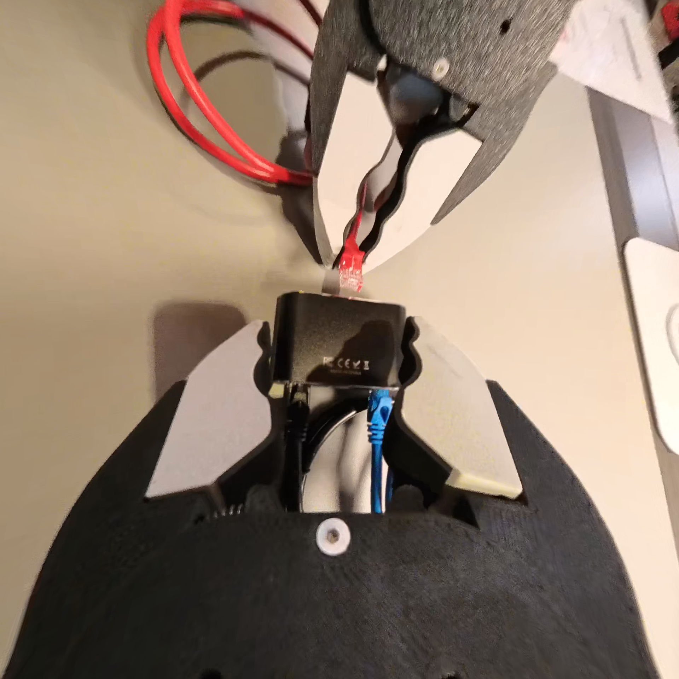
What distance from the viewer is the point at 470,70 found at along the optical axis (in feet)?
0.361

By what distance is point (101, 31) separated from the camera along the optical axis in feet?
0.565

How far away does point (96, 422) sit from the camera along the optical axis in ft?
0.442

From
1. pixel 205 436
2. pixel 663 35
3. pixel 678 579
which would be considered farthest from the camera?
pixel 663 35

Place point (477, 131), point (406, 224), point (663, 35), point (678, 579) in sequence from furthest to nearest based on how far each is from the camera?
point (663, 35), point (678, 579), point (406, 224), point (477, 131)

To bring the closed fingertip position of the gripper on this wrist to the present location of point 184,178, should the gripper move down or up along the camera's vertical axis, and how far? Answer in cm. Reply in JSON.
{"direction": "up", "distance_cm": 8.9}

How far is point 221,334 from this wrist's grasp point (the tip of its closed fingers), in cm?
6.8

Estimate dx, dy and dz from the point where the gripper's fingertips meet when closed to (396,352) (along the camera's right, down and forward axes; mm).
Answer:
(33, 16, 18)

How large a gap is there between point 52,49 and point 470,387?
280 mm

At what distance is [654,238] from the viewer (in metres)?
0.337

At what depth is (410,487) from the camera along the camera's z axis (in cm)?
6.1

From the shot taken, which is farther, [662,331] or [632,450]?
[662,331]

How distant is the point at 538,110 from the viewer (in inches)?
12.28

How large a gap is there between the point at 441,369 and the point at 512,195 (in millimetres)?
263

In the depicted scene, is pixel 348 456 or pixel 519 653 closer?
pixel 519 653

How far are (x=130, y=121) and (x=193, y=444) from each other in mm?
202

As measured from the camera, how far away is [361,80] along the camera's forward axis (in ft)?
0.379

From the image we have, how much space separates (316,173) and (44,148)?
14.6 centimetres

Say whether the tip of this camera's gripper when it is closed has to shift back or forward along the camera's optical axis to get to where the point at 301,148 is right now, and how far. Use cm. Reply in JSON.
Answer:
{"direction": "forward", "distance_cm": 5.9}

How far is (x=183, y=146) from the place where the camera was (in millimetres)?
175

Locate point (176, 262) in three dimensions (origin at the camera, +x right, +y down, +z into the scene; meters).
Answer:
(-0.092, -0.044, 0.161)

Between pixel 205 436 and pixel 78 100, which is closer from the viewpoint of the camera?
pixel 205 436

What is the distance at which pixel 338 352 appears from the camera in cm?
15.4

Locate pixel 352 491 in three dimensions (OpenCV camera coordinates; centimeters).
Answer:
(0.7, 8.9, 16.7)

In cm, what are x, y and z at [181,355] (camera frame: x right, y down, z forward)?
(-8.4, 0.8, 15.3)

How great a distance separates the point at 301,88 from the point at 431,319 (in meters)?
0.198

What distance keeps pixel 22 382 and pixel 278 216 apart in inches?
6.11
